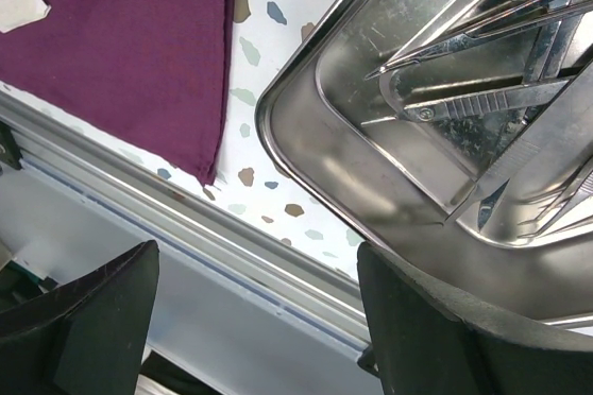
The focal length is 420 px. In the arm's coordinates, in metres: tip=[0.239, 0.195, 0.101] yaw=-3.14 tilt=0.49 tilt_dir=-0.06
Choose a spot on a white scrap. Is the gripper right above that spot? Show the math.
White scrap: pixel (17, 5)
Where the gripper would land: (348, 107)
Error right in the image ~ -0.226 m
Error up in the image ~ 0.005 m
Image right, in the arm's axes = (cos(yaw), sin(yaw)) = (cos(-3.14), sin(-3.14)) = (-1.000, -0.002)
Image up, in the arm's axes = (-sin(yaw), cos(yaw)) = (0.002, -1.000)
Move = error right * image right + error up * image up = -0.226 * (-1.000, -0.002) + 0.005 * (0.002, -1.000) = (0.226, -0.005) m
New position = tip + move = (0.239, 0.195) + (0.226, -0.005) = (0.465, 0.190) m
Distance to move = sqrt(0.226**2 + (-0.005)**2) = 0.226 m
Lined up (within 0.02 m)? 0.226 >= 0.02, so no
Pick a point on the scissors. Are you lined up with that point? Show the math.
Scissors: pixel (490, 27)
Where the gripper would land: (348, 107)
Error right in the image ~ 0.046 m
Error up in the image ~ 0.055 m
Image right, in the arm's axes = (cos(yaw), sin(yaw)) = (cos(-3.14), sin(-3.14)) = (-1.000, -0.002)
Image up, in the arm's axes = (-sin(yaw), cos(yaw)) = (0.002, -1.000)
Move = error right * image right + error up * image up = 0.046 * (-1.000, -0.002) + 0.055 * (0.002, -1.000) = (-0.046, -0.055) m
New position = tip + move = (0.239, 0.195) + (-0.046, -0.055) = (0.193, 0.140) m
Distance to move = sqrt((-0.046)**2 + (-0.055)**2) = 0.072 m
Lined up (within 0.02 m)? 0.072 >= 0.02, so no
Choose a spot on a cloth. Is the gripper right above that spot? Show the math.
Cloth: pixel (129, 52)
Where the gripper would land: (348, 107)
Error right in the image ~ -0.137 m
Error up in the image ~ -0.005 m, ignoring height (the point only appears above the landing spot because of the viewpoint)
Image right, in the arm's axes = (cos(yaw), sin(yaw)) = (cos(-3.14), sin(-3.14)) = (-1.000, -0.002)
Image up, in the arm's axes = (-sin(yaw), cos(yaw)) = (0.002, -1.000)
Move = error right * image right + error up * image up = -0.137 * (-1.000, -0.002) + (-0.005) * (0.002, -1.000) = (0.137, 0.005) m
New position = tip + move = (0.239, 0.195) + (0.137, 0.005) = (0.376, 0.200) m
Distance to move = sqrt(0.137**2 + 0.005**2) = 0.137 m
Lined up (within 0.02 m)? 0.137 >= 0.02, so no
